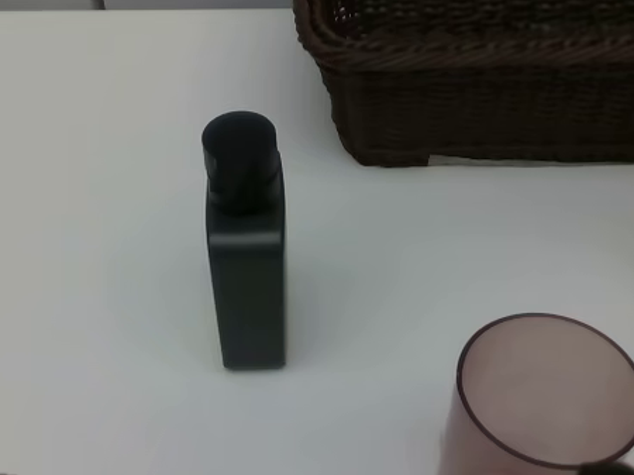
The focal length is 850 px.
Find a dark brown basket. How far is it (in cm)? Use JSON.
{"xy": [567, 52], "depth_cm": 44.2}
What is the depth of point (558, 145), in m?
0.51
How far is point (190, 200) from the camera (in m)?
0.52
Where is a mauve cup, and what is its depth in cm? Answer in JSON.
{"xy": [551, 402], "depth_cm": 35.2}
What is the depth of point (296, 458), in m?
0.41
